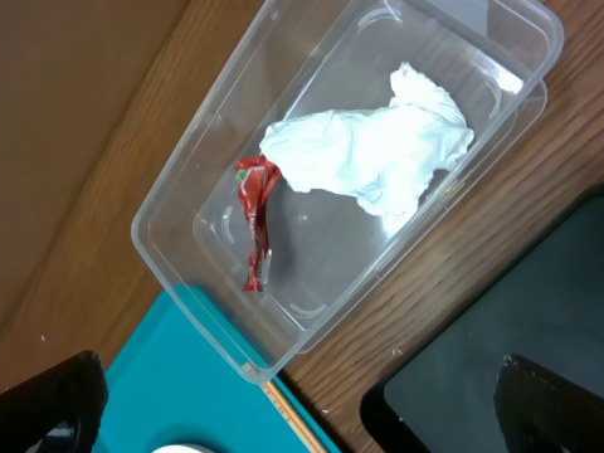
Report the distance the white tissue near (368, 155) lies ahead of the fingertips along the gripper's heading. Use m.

0.258 m

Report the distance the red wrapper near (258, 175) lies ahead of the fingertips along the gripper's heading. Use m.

0.308 m

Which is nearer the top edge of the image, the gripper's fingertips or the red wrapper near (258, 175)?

The red wrapper near (258, 175)

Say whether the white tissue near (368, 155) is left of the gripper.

Nope

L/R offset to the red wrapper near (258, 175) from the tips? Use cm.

4.1 cm left

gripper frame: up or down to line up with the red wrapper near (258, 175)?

Down

